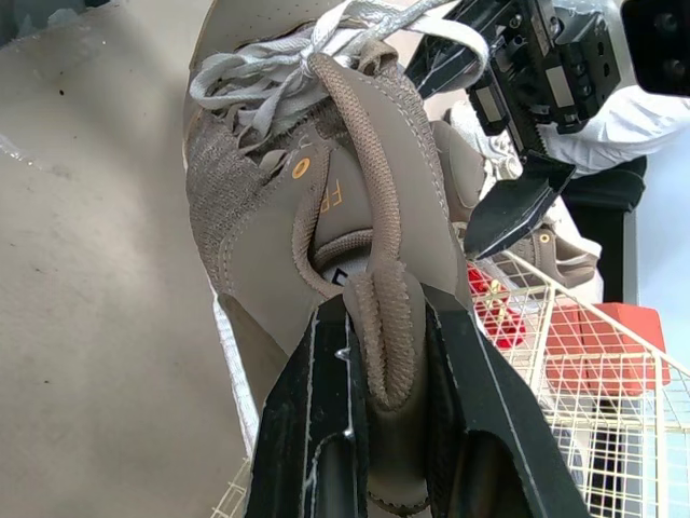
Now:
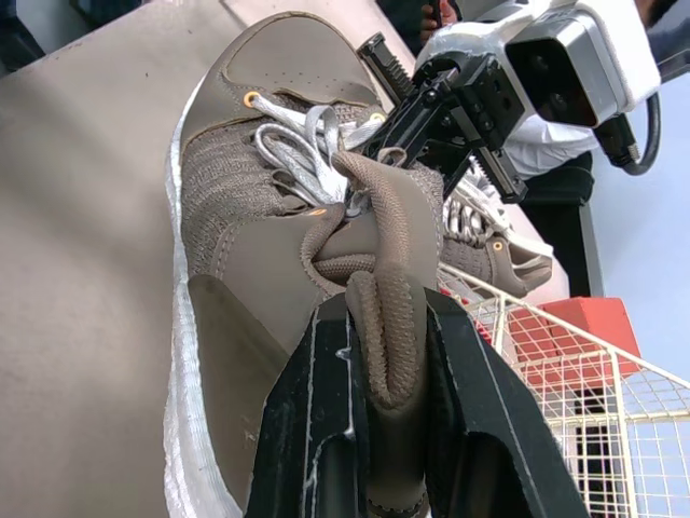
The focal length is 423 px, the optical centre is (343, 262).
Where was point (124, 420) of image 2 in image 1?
[174, 351]
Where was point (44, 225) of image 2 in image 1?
[119, 157]
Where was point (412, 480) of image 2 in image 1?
on the gripper
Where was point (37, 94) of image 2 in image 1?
[122, 29]
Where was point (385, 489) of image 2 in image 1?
on the gripper
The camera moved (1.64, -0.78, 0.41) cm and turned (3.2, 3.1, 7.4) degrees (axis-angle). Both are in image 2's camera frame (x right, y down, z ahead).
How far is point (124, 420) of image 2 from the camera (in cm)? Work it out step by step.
Match in image 1: (174, 351)
Lens distortion: small
With the camera's turn undone = (174, 351) rotated by (-3.2, -3.1, -7.4) degrees = (159, 402)
Shift in x = 159 - 124 = 35 px
Pixels from centre = 159 - 343 = -184 px
Depth = (focal length * move right - pixels from centre * move ahead) / shift = (423 * 1.64 - (-184) * 0.41) / 35 = (693.72 - (-75.44)) / 35 = 769.16 / 35 = 22.0 cm
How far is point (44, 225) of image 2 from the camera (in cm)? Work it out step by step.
Match in image 1: (119, 157)
Lens distortion: small
With the camera's turn undone = (119, 157) rotated by (-3.2, -3.1, -7.4) degrees = (81, 210)
Shift in x = 81 - 44 = 37 px
Pixels from centre = 81 - 343 = -262 px
Depth = (focal length * move right - pixels from centre * move ahead) / shift = (423 * 1.64 - (-262) * 0.41) / 37 = (693.72 - (-107.42)) / 37 = 801.14 / 37 = 21.7 cm
